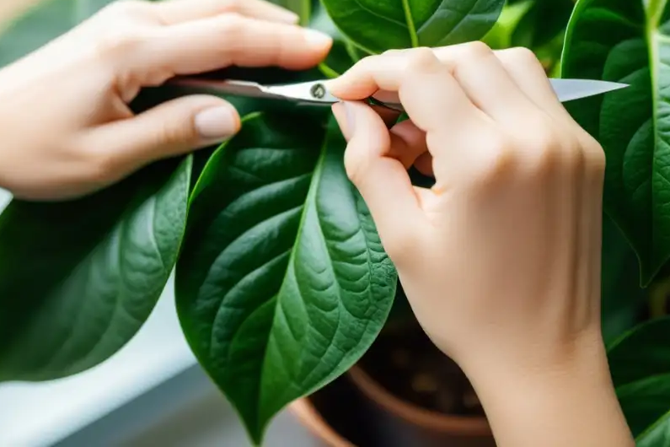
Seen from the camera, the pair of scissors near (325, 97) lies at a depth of 0.436 meters.
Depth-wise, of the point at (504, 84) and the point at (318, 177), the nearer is the point at (504, 84).
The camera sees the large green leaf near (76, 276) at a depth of 0.466 meters.
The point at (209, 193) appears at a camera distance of 0.463 meters.
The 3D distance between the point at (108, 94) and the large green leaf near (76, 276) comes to 0.075 meters.
